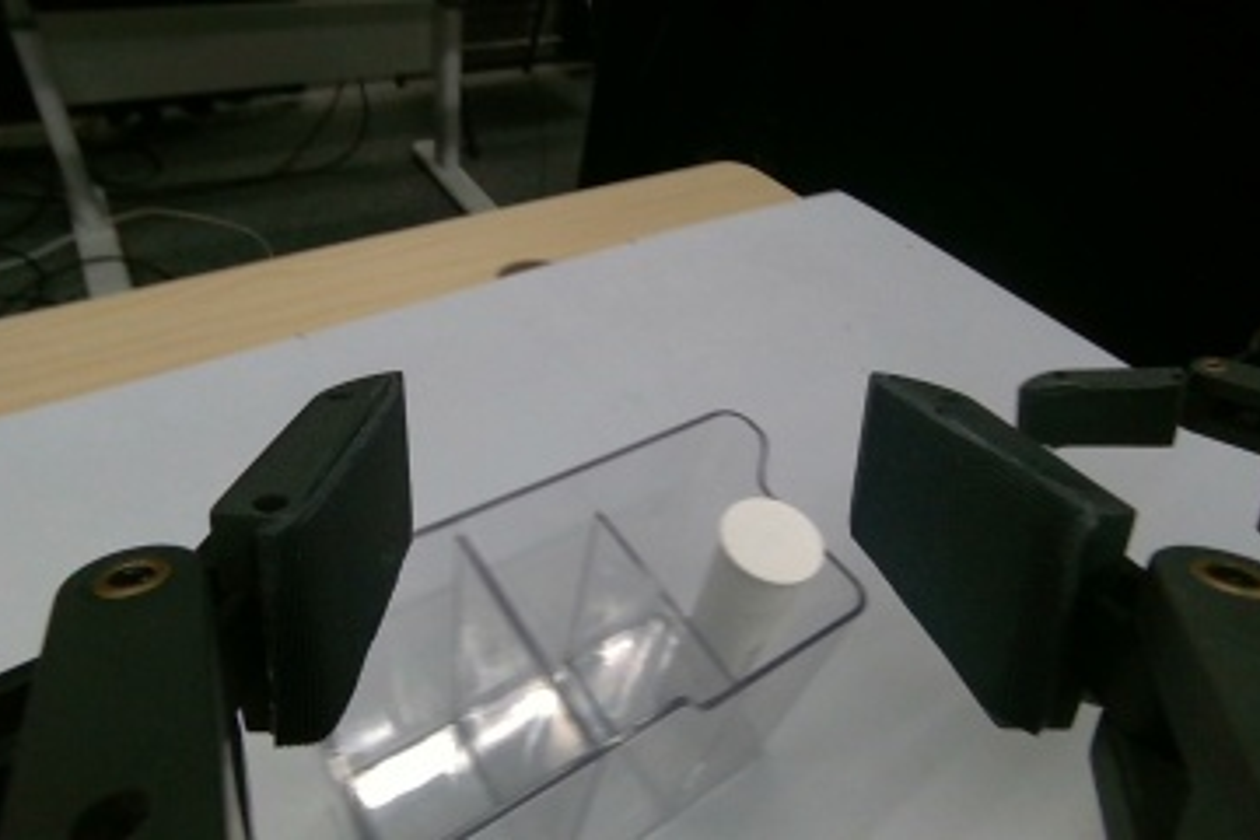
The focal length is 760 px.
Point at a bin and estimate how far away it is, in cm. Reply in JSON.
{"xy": [544, 736], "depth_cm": 24.0}
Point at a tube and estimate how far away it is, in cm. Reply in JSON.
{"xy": [761, 561], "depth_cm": 18.8}
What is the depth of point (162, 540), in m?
0.273
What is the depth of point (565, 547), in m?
0.204
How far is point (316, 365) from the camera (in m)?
0.348
